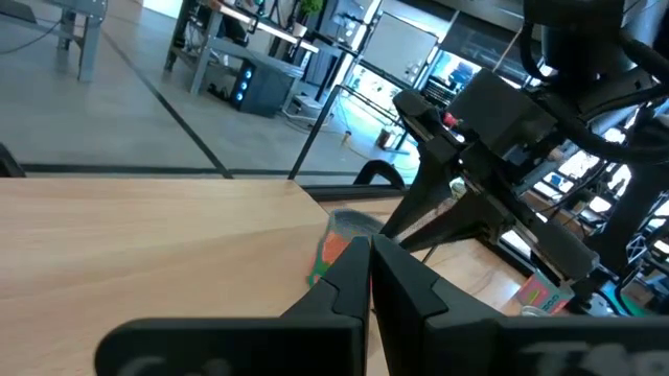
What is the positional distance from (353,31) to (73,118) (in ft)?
10.638

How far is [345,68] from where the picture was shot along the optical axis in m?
4.459

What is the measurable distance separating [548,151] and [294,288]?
0.203 meters

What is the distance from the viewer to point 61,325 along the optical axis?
0.170 meters

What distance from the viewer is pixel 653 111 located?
406 millimetres

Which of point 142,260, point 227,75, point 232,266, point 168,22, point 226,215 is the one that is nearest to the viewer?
point 142,260

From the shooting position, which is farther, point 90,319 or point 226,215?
point 226,215

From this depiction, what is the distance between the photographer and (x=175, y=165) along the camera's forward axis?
2049 mm

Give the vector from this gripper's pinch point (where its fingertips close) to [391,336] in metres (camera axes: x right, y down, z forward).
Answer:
(0.003, 0.015, -0.030)

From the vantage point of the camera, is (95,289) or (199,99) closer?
(95,289)

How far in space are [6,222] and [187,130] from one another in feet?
8.482

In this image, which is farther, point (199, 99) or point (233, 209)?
point (199, 99)

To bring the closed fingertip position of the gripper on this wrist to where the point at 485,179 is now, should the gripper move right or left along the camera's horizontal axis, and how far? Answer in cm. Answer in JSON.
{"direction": "right", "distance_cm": 9.0}

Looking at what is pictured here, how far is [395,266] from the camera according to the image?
0.267 ft

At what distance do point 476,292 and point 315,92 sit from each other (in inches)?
173.55

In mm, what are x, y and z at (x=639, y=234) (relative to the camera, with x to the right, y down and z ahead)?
(488, 69, 543)

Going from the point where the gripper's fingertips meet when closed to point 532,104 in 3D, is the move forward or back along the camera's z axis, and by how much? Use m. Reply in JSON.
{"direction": "forward", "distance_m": 0.067}

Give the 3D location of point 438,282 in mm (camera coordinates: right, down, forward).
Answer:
(22, 19, 72)

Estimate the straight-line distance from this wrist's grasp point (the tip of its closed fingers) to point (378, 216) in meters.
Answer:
0.485

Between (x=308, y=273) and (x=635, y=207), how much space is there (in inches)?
20.46

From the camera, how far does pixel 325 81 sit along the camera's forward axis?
178.60 inches

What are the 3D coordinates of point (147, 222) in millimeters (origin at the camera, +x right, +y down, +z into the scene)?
(-147, 24, 260)

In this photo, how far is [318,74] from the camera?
4426mm

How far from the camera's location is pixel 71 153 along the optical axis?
1.701m

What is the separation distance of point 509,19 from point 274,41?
2.701 meters

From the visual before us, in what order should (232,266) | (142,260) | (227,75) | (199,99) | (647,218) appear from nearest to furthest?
(142,260)
(232,266)
(647,218)
(199,99)
(227,75)

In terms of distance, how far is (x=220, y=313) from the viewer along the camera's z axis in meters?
0.220
